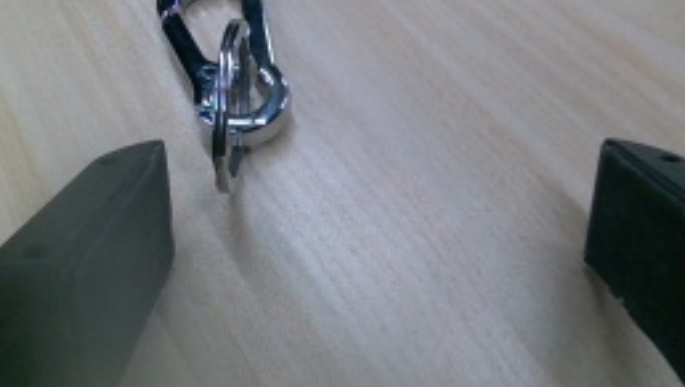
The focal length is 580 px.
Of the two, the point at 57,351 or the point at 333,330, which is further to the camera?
the point at 333,330

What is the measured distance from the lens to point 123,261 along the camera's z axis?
74 millimetres

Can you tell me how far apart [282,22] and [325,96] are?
0.074 ft

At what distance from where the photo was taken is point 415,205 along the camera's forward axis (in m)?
0.11

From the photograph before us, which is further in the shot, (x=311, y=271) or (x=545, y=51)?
(x=545, y=51)

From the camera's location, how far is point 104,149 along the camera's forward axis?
0.11 metres

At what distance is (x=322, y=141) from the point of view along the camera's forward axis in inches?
4.54

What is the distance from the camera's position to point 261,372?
0.10m

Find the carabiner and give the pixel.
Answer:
(221, 64)

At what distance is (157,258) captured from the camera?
0.297 ft

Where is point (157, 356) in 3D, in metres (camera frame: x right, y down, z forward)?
(-0.031, 0.027, 0.098)

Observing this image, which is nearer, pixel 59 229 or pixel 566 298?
pixel 59 229

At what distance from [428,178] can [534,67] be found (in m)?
0.04

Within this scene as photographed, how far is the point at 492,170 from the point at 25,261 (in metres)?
0.08

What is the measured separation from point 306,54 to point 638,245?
0.247 feet

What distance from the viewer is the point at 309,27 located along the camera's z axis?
12.7 cm

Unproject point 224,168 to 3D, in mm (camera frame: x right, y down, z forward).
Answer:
(-22, -5, 106)

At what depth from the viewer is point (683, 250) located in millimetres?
72
